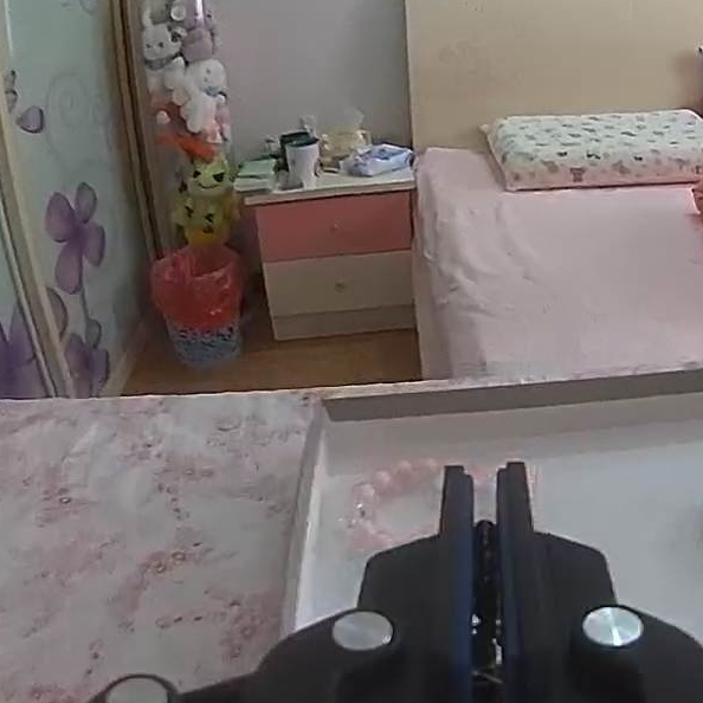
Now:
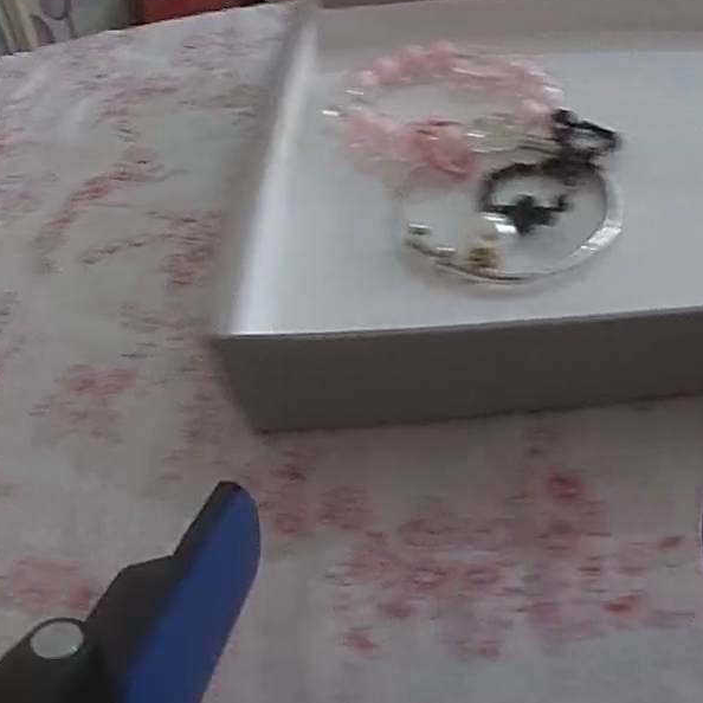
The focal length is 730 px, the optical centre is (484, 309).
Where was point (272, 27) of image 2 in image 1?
[289, 418]
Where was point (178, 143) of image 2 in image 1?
[221, 530]
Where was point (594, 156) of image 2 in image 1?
hidden
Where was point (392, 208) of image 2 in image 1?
hidden
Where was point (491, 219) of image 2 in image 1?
hidden
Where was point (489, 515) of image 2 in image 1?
out of view
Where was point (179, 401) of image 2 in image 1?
out of view
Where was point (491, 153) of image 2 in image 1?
hidden
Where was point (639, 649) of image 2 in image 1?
out of view
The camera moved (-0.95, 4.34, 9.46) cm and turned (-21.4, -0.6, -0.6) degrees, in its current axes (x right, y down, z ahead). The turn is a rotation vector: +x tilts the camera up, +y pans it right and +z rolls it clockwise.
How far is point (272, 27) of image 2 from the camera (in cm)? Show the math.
In image 1: (289, 418)
Lens distortion: too large to triangulate
Depth ≈ 33.2 cm
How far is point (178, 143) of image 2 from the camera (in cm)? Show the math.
In image 1: (221, 530)
Lens distortion: too large to triangulate
Depth ≈ 26.2 cm
